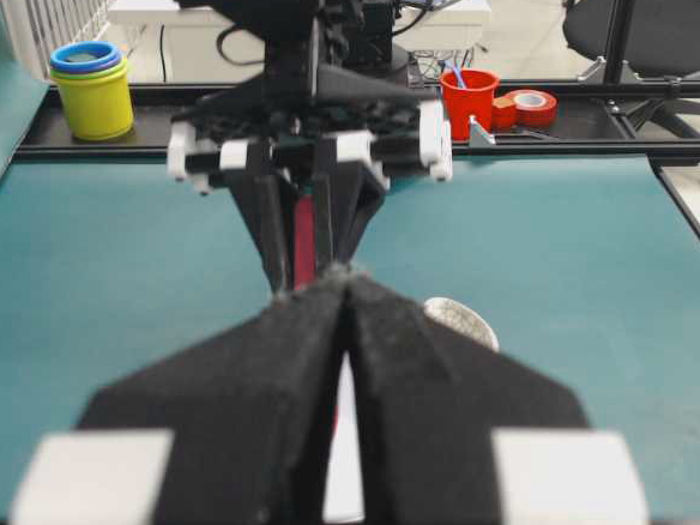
**Is the red cup or is the spot at (305, 249) the farther one from the camera? Not visible? Then just say "missing".**
The red cup is more distant.

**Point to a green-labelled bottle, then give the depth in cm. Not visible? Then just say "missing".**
missing

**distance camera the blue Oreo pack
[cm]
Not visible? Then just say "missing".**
missing

**What's the depth to the spot at (396, 427)? [cm]**
The camera is 6.1 cm from the spot at (396, 427).

